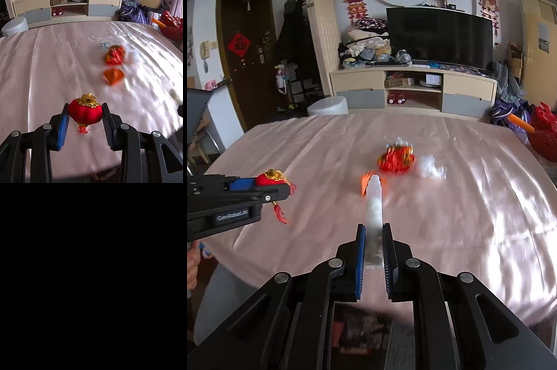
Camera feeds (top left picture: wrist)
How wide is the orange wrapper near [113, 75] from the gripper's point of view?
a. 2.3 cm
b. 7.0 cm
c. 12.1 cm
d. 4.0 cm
d. 4.0 cm
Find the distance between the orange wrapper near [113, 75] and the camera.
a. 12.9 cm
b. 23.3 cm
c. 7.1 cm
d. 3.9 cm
b. 23.3 cm
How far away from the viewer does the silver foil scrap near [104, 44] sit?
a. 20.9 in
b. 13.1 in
b. 13.1 in
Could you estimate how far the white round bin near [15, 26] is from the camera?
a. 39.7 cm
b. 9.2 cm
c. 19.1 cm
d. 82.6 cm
d. 82.6 cm
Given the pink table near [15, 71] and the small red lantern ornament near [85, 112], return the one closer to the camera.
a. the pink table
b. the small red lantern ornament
b. the small red lantern ornament
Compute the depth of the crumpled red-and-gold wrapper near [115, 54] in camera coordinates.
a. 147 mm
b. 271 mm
b. 271 mm
